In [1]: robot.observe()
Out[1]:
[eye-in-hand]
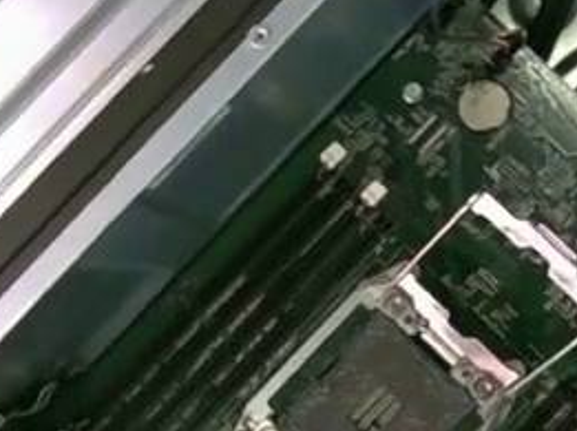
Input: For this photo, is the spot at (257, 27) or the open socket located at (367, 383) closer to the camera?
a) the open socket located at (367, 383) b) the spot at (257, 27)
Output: b) the spot at (257, 27)
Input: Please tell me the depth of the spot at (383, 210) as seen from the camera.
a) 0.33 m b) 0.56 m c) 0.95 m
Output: a) 0.33 m
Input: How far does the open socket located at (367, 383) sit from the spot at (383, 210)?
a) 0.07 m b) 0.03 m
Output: a) 0.07 m
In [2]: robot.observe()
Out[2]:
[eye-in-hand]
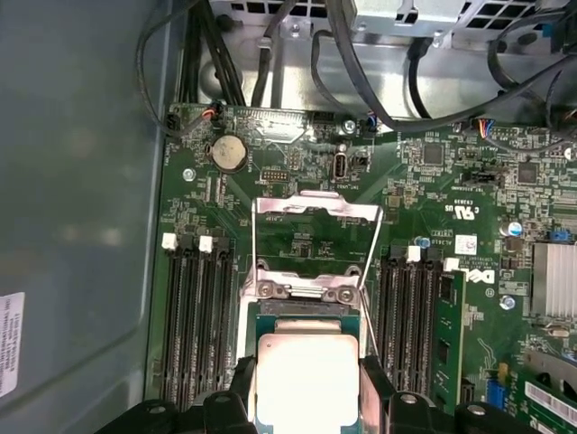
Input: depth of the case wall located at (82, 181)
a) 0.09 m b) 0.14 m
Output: b) 0.14 m
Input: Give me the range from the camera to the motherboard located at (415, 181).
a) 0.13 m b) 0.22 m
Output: b) 0.22 m
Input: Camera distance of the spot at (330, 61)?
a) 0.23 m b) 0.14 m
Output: a) 0.23 m
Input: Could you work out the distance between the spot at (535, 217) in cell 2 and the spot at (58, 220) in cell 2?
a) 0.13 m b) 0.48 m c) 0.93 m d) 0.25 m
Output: d) 0.25 m
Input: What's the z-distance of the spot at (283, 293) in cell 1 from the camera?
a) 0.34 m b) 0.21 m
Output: a) 0.34 m
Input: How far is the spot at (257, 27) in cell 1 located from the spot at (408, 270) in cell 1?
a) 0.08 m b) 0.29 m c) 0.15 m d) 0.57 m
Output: c) 0.15 m
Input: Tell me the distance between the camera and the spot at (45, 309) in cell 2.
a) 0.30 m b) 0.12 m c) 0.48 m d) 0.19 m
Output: b) 0.12 m
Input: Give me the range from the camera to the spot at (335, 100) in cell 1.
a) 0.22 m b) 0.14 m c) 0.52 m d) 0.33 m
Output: d) 0.33 m
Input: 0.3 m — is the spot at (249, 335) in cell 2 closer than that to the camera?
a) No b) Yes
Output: b) Yes
